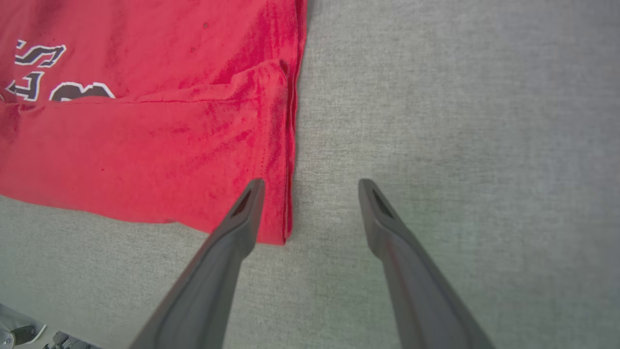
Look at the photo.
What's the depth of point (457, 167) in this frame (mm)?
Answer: 120 mm.
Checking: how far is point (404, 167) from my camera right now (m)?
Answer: 0.125 m.
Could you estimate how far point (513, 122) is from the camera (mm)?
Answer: 117 mm.
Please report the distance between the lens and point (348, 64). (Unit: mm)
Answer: 136 mm.
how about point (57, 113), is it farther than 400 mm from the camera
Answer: No.
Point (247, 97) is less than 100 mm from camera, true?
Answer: No.
